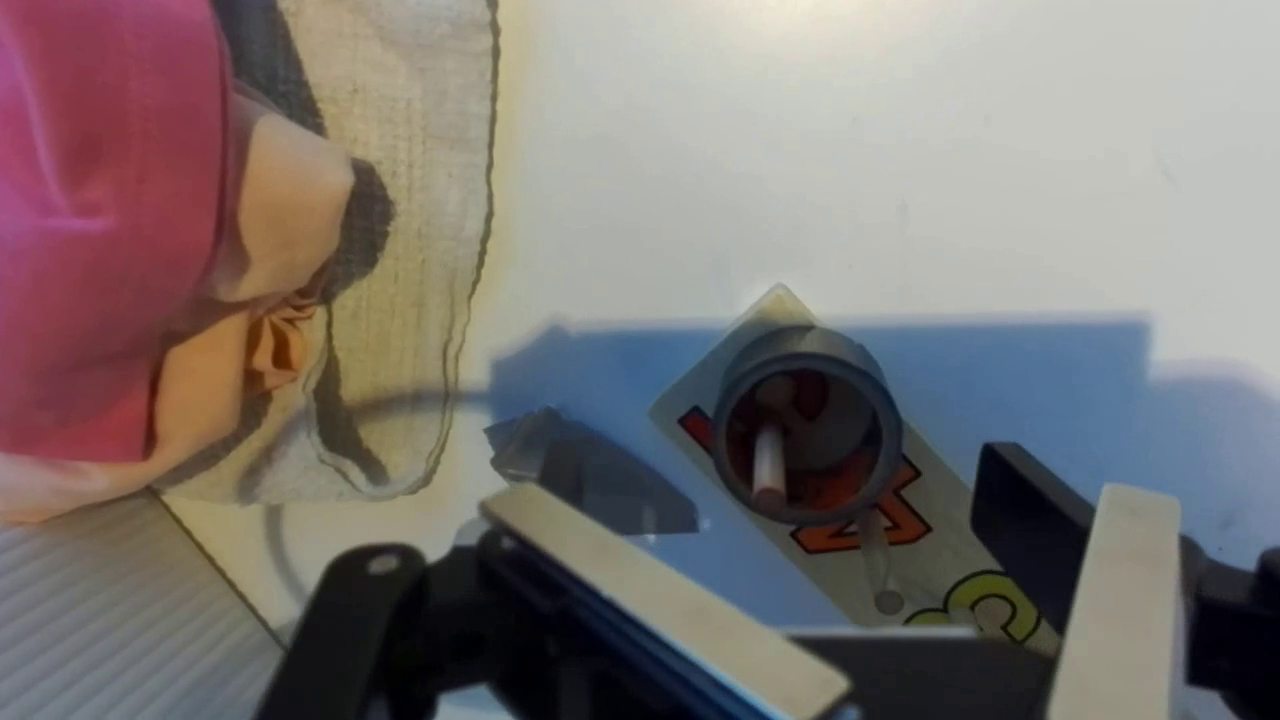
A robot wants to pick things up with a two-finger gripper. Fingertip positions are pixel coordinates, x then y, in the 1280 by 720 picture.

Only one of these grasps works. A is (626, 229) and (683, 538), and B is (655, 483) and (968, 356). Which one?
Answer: B

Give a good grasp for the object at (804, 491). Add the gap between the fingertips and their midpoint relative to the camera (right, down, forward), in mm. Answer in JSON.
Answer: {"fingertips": [[793, 568], [810, 282]], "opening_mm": 78, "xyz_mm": [40, 18, 186]}

